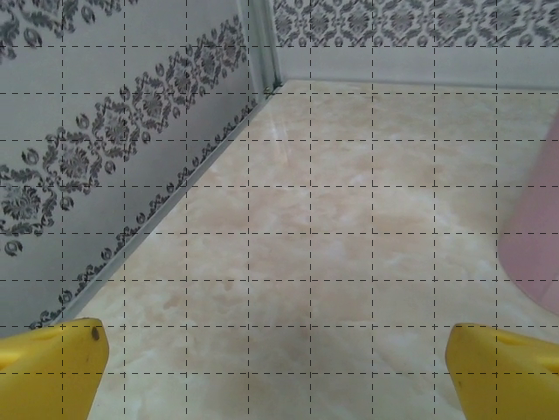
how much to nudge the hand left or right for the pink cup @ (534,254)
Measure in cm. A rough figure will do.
Right: 17 cm.
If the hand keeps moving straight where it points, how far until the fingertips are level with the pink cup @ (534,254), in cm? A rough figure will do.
Roughly 12 cm.
